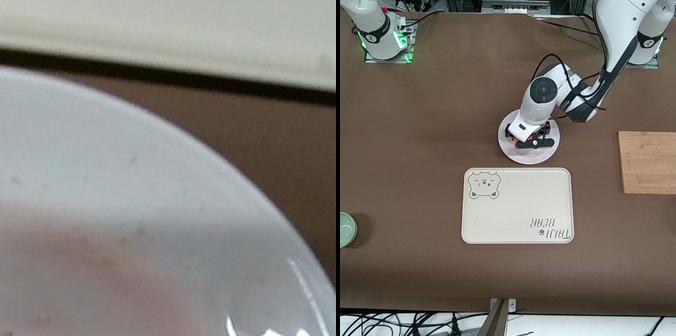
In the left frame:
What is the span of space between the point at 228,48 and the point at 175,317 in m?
0.07

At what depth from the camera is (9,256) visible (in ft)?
0.56

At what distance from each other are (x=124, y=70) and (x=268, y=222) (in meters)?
0.06

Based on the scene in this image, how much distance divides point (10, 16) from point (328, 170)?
10.0cm

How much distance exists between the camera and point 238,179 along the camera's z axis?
17.1 cm

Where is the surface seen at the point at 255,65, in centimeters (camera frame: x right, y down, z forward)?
(2.3, -2.7, 18.5)

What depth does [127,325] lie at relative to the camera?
18.1 centimetres

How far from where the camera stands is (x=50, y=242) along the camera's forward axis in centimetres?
17.1

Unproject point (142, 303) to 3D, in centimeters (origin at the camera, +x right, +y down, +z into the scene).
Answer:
(-0.7, 3.8, 18.1)

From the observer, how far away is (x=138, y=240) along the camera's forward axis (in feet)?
0.58

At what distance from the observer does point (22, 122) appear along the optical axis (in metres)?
0.16

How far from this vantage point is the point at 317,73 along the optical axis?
0.19 meters

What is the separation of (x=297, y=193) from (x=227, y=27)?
5.2 cm

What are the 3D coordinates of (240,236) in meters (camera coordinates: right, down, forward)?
(0.019, 0.019, 0.177)

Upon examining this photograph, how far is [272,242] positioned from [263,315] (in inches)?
0.86

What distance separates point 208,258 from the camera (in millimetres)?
179

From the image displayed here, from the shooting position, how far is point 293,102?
191mm
